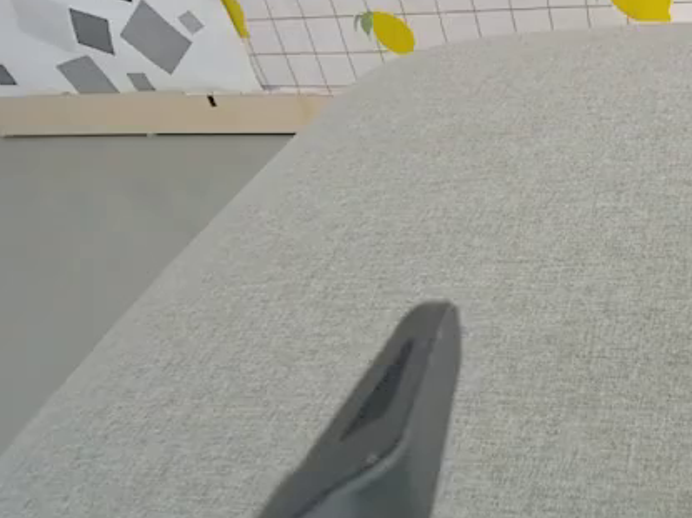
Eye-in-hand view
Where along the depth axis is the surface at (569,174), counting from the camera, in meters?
0.337 meters

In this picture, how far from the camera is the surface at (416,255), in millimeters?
331 millimeters

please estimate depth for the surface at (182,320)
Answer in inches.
14.3 inches

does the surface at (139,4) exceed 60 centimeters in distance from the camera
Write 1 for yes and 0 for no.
1

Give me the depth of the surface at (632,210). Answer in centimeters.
30.2 centimeters

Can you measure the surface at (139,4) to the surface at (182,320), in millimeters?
997 millimeters

